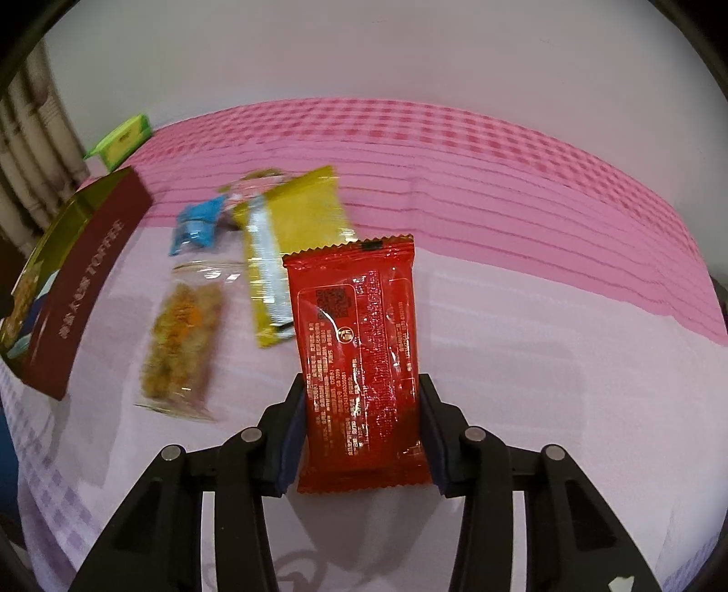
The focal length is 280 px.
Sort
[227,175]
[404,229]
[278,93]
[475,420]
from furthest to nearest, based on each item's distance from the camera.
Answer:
[278,93]
[227,175]
[404,229]
[475,420]

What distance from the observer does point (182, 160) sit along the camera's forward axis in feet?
0.86

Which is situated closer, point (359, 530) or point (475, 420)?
point (359, 530)

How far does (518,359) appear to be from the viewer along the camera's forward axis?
0.13 metres

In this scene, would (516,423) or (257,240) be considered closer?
(516,423)

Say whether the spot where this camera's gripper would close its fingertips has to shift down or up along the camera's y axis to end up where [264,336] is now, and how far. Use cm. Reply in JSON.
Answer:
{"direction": "up", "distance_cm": 2.2}

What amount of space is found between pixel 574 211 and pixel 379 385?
9.13 inches

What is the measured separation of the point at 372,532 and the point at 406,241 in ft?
0.43

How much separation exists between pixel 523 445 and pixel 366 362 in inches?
3.53

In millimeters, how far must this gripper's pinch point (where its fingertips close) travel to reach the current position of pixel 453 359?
46

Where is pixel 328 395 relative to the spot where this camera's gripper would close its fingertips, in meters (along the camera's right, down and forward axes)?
(-0.014, -0.002, -0.025)

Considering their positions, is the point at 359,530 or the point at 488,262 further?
the point at 488,262

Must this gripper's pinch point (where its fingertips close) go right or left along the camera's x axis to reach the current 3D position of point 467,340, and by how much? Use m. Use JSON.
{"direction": "right", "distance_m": 0.053}

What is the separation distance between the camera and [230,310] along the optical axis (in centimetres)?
15.2

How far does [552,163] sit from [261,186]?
29.6 cm

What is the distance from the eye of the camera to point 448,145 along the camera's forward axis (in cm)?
23.9

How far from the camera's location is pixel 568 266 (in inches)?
6.13

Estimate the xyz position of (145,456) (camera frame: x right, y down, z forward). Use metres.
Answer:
(-0.125, 0.086, 0.108)

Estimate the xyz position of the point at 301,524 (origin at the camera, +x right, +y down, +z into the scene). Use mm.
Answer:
(-27, 97, 96)

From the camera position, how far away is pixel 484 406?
119 mm

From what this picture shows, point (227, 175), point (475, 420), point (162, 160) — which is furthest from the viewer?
point (162, 160)

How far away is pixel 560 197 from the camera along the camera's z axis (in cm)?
19.5

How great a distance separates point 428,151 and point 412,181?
55 mm

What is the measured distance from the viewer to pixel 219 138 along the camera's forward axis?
0.28 m

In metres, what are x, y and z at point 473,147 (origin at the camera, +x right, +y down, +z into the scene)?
(0.113, -0.163, 0.234)

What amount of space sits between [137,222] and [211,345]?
0.626ft

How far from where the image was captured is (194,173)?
24.0 centimetres
